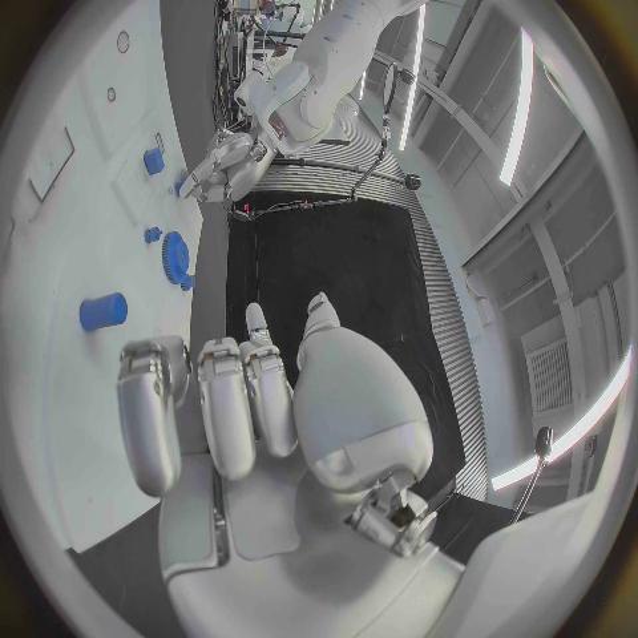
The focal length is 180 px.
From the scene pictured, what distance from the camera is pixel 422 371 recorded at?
1.04 meters

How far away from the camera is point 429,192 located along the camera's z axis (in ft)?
5.80

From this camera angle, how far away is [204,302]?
34.6cm

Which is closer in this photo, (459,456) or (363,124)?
(459,456)

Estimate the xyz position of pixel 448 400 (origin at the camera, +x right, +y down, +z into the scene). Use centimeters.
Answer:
(98.2, 47.7, 103.4)

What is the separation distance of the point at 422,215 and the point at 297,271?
4.742 ft

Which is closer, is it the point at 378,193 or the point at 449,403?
the point at 449,403

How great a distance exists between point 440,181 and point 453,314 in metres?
1.90

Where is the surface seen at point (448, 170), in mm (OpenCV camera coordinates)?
(2162, -1902, 2006)

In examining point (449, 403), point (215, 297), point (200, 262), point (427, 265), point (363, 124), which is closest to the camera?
point (200, 262)

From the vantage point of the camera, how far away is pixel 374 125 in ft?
6.82

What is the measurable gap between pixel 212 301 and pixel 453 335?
166.2 centimetres

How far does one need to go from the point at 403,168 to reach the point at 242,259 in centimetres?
216.4

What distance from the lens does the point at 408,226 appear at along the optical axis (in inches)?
51.57

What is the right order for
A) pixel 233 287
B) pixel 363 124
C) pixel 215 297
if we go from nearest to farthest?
pixel 215 297
pixel 233 287
pixel 363 124

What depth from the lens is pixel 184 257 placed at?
213 millimetres

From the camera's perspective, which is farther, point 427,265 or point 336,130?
point 427,265

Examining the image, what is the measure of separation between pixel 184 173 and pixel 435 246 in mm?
1892

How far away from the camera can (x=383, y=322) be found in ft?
3.38

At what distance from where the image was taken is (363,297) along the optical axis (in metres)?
1.02

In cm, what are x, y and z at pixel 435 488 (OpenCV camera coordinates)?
(79.2, 88.5, 80.5)

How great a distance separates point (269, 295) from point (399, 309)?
81.4 centimetres

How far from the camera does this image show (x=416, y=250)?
128.4cm
